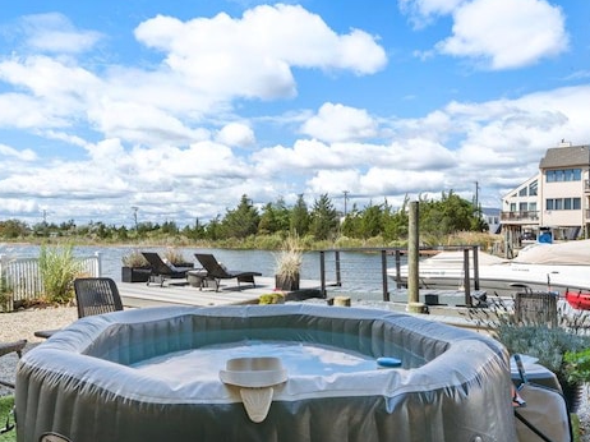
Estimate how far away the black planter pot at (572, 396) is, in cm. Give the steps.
Edges: (572, 382), (572, 413)
Real span ≈ 20.5 cm
Span in the image = 413 - 382 = 31 px
Focal length ≈ 520 px
Distance = focal length · real span / span in the image = 520 · 20.5 / 31 = 343.9 cm
